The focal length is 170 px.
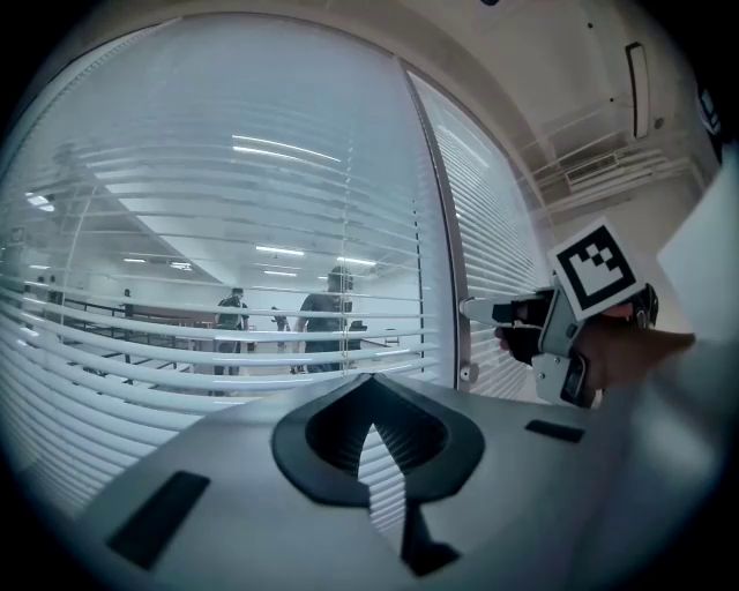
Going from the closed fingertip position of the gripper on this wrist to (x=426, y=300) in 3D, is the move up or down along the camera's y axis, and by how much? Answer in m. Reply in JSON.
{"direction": "up", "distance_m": 0.044}

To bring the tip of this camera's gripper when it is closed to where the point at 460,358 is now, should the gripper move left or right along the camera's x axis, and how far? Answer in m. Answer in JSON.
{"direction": "right", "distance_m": 0.119}

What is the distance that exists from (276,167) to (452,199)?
27.8 centimetres

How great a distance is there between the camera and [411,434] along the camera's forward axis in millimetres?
71

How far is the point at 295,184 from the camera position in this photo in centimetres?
16.4

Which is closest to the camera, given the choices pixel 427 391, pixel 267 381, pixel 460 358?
pixel 427 391

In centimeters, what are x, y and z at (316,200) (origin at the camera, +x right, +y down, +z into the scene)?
(-6.0, -10.5, 17.6)

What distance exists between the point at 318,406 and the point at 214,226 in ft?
0.586

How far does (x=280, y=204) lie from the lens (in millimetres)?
158

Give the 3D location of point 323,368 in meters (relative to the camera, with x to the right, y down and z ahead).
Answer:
(-0.048, 0.076, 0.165)

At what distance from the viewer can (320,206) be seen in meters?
0.178

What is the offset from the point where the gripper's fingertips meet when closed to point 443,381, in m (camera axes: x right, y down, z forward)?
(0.095, 0.070, 0.109)

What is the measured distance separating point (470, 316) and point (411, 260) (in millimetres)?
108

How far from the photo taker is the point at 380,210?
21.6 centimetres

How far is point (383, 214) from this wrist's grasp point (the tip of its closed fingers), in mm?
192

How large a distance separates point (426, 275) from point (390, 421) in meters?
0.196

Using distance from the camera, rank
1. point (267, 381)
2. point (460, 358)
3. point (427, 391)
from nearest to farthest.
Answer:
point (427, 391) → point (267, 381) → point (460, 358)

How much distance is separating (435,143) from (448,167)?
2.42 inches

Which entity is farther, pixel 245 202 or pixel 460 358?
pixel 460 358

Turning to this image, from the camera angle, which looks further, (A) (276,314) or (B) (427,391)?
(A) (276,314)

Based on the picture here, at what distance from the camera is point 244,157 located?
0.137 metres

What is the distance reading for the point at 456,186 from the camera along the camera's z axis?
1.023ft

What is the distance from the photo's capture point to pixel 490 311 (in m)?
0.169

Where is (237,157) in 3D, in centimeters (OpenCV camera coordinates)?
(-14.6, -15.0, 13.3)

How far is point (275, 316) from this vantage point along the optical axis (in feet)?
0.480

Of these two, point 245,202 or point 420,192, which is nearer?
point 245,202

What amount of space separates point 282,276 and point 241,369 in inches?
3.72
